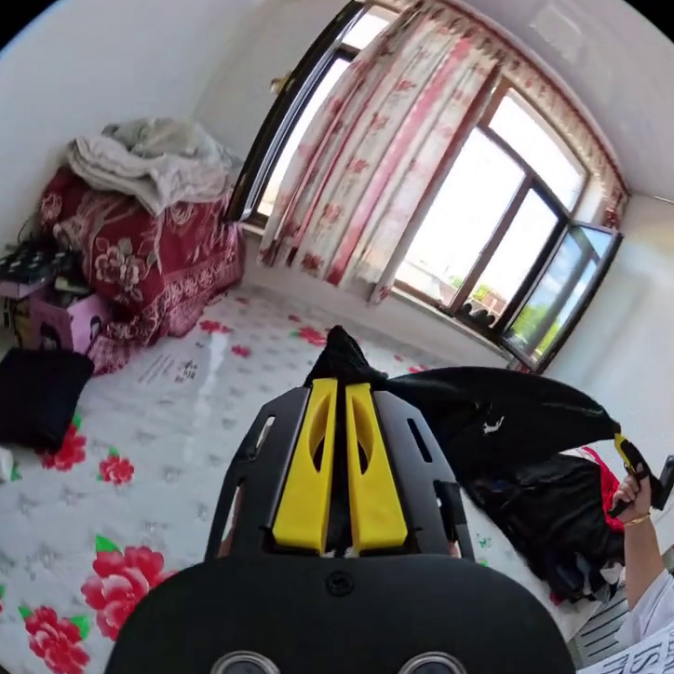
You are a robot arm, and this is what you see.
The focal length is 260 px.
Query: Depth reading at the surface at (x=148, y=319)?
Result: Approximately 27.4 inches
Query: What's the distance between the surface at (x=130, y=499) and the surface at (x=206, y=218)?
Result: Approximately 39.0 inches
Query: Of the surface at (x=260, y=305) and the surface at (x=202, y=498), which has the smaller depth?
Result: The surface at (x=202, y=498)
